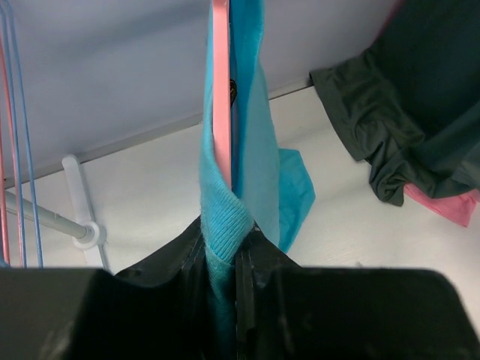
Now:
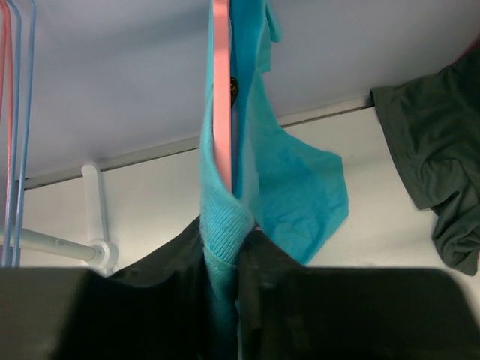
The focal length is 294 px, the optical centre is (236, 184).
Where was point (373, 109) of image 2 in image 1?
[313, 87]
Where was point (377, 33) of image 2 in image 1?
[306, 23]
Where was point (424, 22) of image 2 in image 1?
[340, 13]
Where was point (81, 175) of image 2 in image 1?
[62, 169]
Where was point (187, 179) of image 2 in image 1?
[163, 161]
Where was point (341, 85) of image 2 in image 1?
[284, 69]
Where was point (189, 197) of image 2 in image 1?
[166, 176]
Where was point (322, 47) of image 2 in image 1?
[264, 37]
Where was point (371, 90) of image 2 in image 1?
[310, 73]
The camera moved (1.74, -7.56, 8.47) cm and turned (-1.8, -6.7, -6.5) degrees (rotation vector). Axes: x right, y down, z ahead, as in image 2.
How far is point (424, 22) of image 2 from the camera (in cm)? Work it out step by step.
In image 1: (340, 13)
Lens distortion: small
With the camera's turn undone = (340, 13) rotated by (1.8, 6.7, 6.5) degrees = (404, 6)
Parallax in x = 404 − 424 = -20 px
Pixels from centre = 404 − 236 = 168 px
Depth = (focal length × move right − pixels from centre × move ahead) / parallax = (294 × 1.74 − 168 × 8.47) / (-20) = (511.56 − 1422.96) / (-20) = -911.4 / (-20) = 45.6 cm
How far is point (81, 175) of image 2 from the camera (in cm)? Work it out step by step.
In image 1: (62, 169)
Lens distortion: small
With the camera's turn undone = (62, 169) rotated by (1.8, 6.7, 6.5) degrees = (108, 144)
Parallax in y = 144 − 175 = -31 px
Pixels from centre = 144 − 184 = -40 px
Depth = (focal length × move down − pixels from centre × move ahead) / parallax = (294 × (-7.56) − (-40) × 8.47) / (-31) = (-2222.64 − (-338.8)) / (-31) = -1883.84 / (-31) = 60.8 cm
